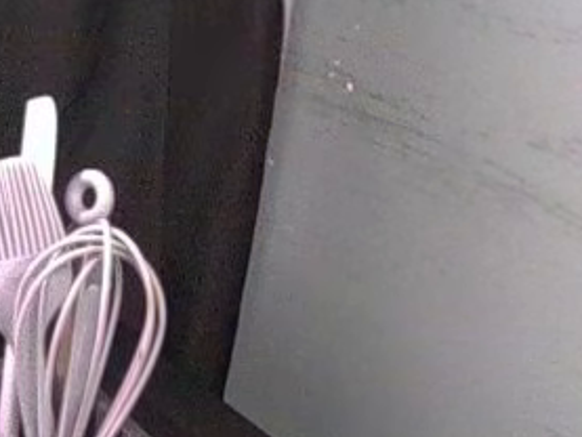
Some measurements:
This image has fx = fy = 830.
Operator: Can you tell how far pixel [112, 87] is from the camera?
Robot: 87.8 cm
Operator: So how far away from us is pixel [108, 122] in this picture?
Robot: 89.2 cm
Operator: Is the camera more than 170 cm away from pixel [269, 91]?
Robot: no
Operator: Measure how much further back pixel [282, 383] is relative to pixel [377, 61].
Robot: 15.0 cm
Operator: How far away from the viewer does pixel [528, 398] sit?
Robot: 76.1 cm
Operator: How far away does pixel [318, 141] sit from the point where this was shot?
Robot: 89.7 cm
Operator: Determine the distance from pixel [528, 398] to pixel [377, 61].
Robot: 35.8 cm
Operator: Based on this photo, what's the distance between pixel [108, 122] and pixel [112, 87]?
Robot: 3.9 cm
